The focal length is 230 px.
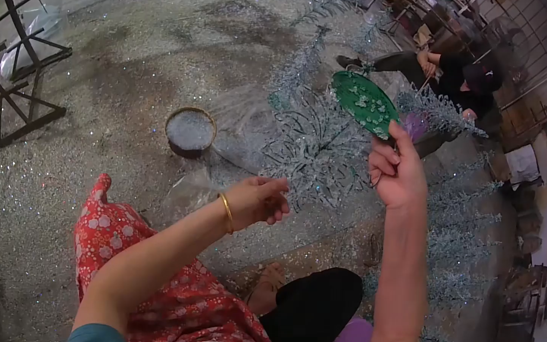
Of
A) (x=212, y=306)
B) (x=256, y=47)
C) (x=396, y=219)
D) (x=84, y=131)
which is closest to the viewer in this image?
(x=396, y=219)

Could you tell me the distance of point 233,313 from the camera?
0.382 meters

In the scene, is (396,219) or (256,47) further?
(256,47)

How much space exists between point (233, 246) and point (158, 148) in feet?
1.483

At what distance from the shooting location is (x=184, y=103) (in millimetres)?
881

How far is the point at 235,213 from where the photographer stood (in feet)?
1.000

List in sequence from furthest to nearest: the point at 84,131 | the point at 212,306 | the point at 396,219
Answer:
the point at 84,131 → the point at 212,306 → the point at 396,219

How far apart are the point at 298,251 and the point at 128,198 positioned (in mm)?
656

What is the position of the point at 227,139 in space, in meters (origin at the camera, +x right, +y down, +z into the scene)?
(-0.177, -0.122, 0.888)

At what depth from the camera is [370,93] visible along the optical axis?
0.304 m

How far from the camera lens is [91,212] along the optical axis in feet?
0.879

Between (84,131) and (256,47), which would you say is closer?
(84,131)

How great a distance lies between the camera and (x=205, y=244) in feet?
1.002

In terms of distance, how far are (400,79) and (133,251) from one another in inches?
77.54

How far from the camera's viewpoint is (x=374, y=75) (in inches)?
57.31

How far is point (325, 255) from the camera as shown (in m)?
0.875

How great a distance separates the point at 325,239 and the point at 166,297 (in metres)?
0.700

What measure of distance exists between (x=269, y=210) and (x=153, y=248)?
0.193 m

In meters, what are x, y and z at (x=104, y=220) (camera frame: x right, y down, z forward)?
(-0.245, 0.069, 0.267)

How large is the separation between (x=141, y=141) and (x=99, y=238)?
1.976 ft

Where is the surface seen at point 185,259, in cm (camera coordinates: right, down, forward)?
(-12.0, 12.1, 28.6)

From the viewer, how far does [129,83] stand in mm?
811
